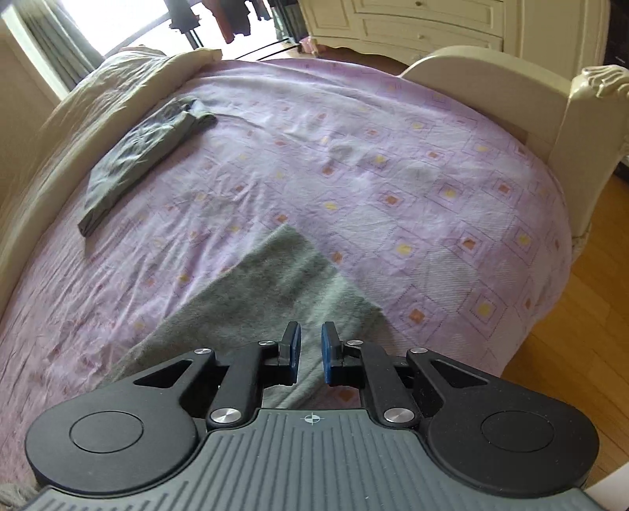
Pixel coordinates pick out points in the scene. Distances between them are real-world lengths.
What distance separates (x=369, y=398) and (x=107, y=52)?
2943 millimetres

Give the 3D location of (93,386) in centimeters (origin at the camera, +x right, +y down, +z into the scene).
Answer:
(-28.8, 16.1, 28.2)

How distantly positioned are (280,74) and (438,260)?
50.3 centimetres

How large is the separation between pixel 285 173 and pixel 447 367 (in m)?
0.302

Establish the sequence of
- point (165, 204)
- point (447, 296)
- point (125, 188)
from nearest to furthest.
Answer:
point (447, 296) → point (165, 204) → point (125, 188)

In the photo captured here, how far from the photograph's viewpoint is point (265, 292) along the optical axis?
26.1 cm

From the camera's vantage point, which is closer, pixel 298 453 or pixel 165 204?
pixel 298 453

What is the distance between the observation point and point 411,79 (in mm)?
348

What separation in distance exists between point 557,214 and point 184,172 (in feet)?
1.674

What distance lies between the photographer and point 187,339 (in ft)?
0.856

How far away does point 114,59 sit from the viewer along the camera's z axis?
0.842m

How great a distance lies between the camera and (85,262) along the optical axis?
408 millimetres

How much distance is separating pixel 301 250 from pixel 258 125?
0.830ft

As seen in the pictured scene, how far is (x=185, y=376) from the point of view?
0.230 feet

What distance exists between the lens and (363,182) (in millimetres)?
297

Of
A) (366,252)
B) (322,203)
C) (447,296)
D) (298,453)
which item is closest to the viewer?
(298,453)

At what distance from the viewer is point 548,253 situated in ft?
0.738

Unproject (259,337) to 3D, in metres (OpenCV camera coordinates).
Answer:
(-0.044, 0.062, 0.241)

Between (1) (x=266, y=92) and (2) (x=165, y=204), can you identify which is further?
(1) (x=266, y=92)

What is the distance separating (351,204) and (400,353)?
0.152m

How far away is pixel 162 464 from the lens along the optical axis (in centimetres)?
3.9

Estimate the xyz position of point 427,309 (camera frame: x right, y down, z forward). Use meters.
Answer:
(0.090, 0.036, 0.217)

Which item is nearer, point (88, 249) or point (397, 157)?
point (397, 157)
